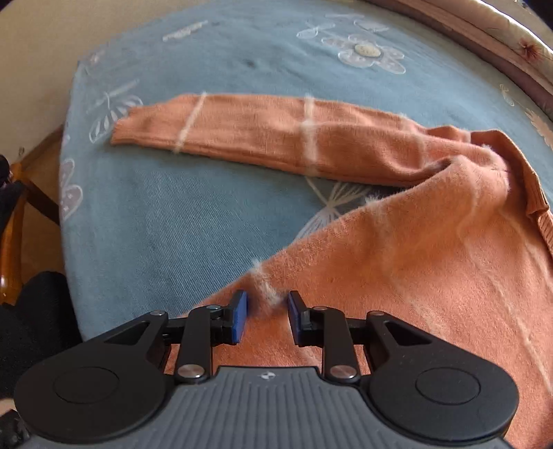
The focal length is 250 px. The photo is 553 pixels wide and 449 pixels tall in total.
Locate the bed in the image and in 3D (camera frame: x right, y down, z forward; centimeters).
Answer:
(172, 214), at (-8.9, -2.2, 23.2)

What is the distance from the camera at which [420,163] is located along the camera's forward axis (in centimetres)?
20.0

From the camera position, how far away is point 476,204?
0.16 metres

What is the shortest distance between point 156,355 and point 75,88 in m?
0.73

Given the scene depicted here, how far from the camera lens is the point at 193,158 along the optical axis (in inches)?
10.24

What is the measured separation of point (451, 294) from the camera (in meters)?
0.17

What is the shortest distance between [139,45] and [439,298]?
0.83 metres

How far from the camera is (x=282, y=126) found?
0.24 m

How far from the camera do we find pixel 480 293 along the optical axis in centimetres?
17.0

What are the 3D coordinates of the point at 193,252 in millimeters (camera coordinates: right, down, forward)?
(-63, 13, 212)

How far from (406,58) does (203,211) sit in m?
0.48

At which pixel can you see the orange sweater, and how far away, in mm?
(432,263), 186 mm

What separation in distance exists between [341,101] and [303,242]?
22.6cm

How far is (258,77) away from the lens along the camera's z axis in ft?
1.08

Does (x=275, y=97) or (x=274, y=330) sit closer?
(x=274, y=330)

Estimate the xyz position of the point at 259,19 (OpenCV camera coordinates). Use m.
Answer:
(-0.019, -0.556, 0.480)

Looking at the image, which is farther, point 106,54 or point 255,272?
point 106,54

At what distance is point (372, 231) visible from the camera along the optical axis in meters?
0.17

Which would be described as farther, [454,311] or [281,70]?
[281,70]
